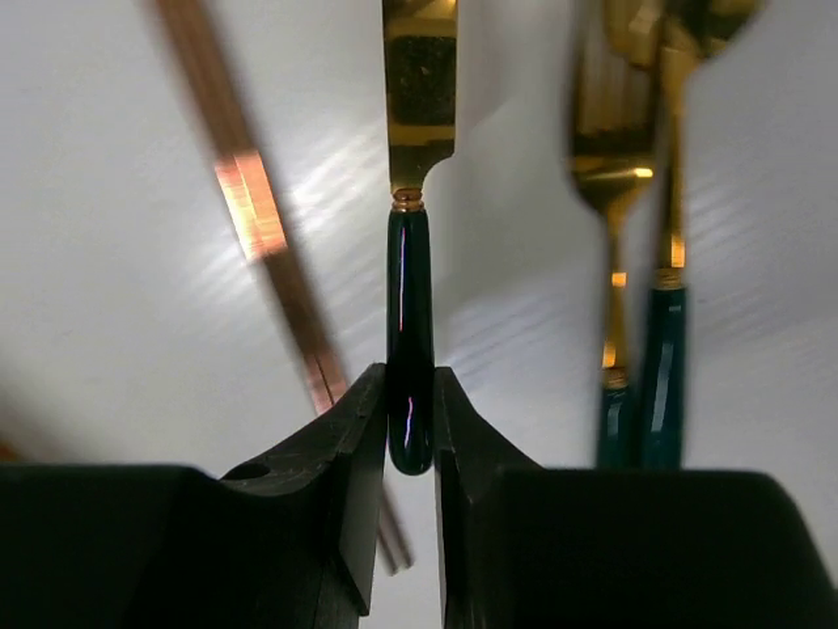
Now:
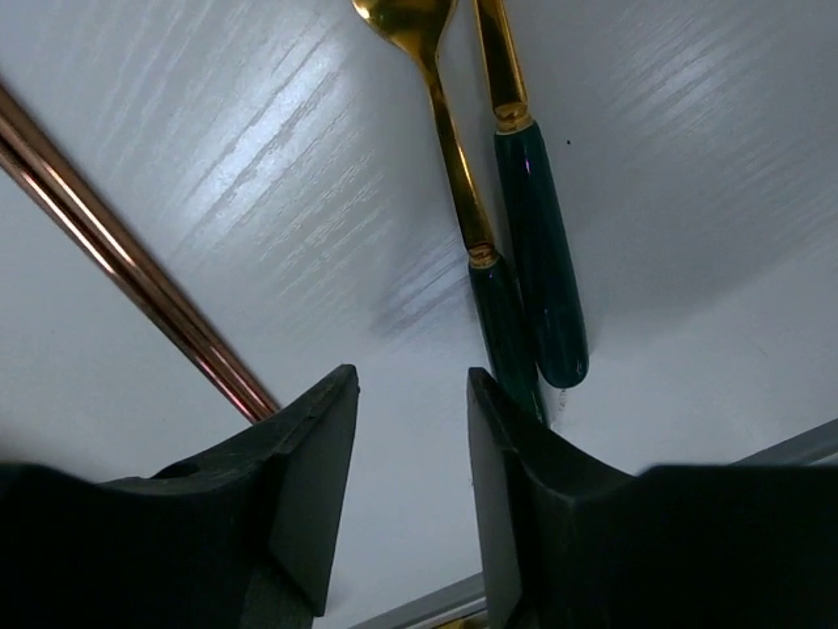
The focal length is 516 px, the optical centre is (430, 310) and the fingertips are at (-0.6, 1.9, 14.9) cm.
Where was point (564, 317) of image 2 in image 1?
[671, 439]
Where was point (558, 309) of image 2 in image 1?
[667, 432]
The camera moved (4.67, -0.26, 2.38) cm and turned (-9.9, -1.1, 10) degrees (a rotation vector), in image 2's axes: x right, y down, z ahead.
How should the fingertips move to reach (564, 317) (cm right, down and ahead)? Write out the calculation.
Same point in image 1: (671, 439)
Lens distortion: small
Without the rotation = (671, 439) rotated by (9.9, 1.1, -10) degrees = (689, 305)
Parallax in x = 689 − 564 = 125 px
Pixels from centre = 689 − 430 = 259 px
Depth = (focal length × move right − pixels from centre × move ahead) / parallax = (516 × 4.67 − 259 × 2.38) / 125 = (2409.72 − 616.42) / 125 = 1793.3 / 125 = 14.3 cm
Right of the camera = (x − centre x) × depth / focal length = (564 − 430) × 14.3 / 516 = 3.7 cm
Down from the camera = (y − centre y) × depth / focal length = (317 − 310) × 14.3 / 516 = 0.2 cm
Offset = (right, down, depth) − fingertips = (3.7, 0.2, 14.3) − (-0.6, 1.9, 14.9) = (4.3, -1.7, -0.6) cm
Between the fingers? maybe
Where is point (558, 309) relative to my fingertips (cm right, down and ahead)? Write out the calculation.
Same point in image 1: (667, 432)
Lens distortion: small
Without the rotation = (667, 432) rotated by (9.9, 1.1, -10) degrees = (684, 299)
Parallax in x = 684 − 558 = 126 px
Pixels from centre = 684 − 430 = 254 px
Depth = (focal length × move right − pixels from centre × move ahead) / parallax = (516 × 4.67 − 254 × 2.38) / 126 = (2409.72 − 604.52) / 126 = 1805.2 / 126 = 14.3 cm
Right of the camera = (x − centre x) × depth / focal length = (558 − 430) × 14.3 / 516 = 3.5 cm
Down from the camera = (y − centre y) × depth / focal length = (309 − 310) × 14.3 / 516 = 0.0 cm
Offset = (right, down, depth) − fingertips = (3.5, 0.0, 14.3) − (-0.6, 1.9, 14.9) = (4.1, -1.9, -0.6) cm
Between the fingers? maybe
